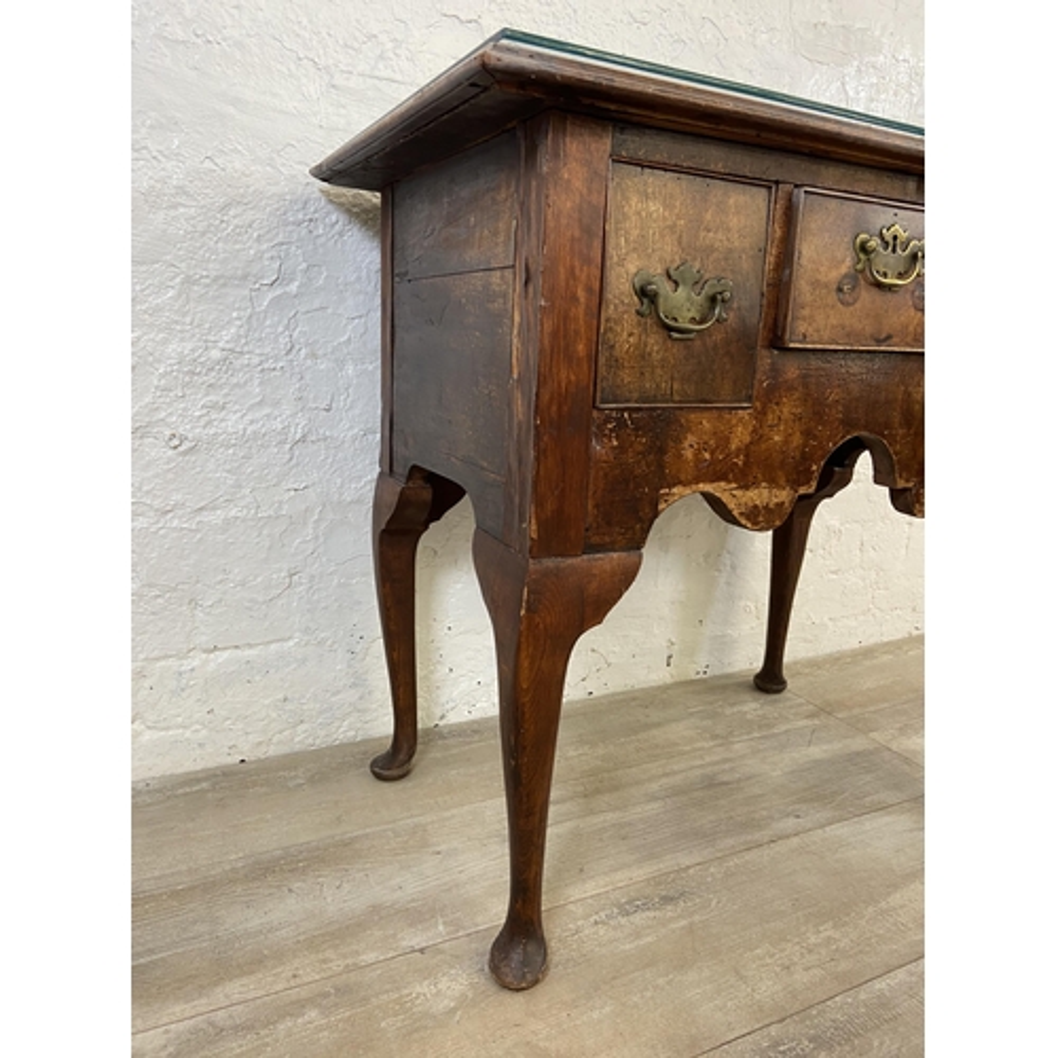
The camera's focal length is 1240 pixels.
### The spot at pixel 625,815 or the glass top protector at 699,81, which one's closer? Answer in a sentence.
In this photo, of the glass top protector at 699,81 and the spot at pixel 625,815, the one closer to the camera is the glass top protector at 699,81.

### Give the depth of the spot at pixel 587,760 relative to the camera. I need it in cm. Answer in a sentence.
The spot at pixel 587,760 is at a depth of 186 cm.

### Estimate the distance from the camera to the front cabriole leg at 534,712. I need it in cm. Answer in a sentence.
The z-distance from the camera to the front cabriole leg at 534,712 is 131 cm.

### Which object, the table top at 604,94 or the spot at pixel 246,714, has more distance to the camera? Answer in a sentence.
Looking at the table top at 604,94 and the spot at pixel 246,714, the one further back is the spot at pixel 246,714.

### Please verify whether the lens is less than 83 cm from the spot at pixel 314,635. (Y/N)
N

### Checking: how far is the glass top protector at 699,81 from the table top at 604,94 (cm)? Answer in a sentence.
The glass top protector at 699,81 and the table top at 604,94 are 12 cm apart.

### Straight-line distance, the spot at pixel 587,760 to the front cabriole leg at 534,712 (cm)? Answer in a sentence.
Going straight from the spot at pixel 587,760 to the front cabriole leg at 534,712 covers 58 cm.

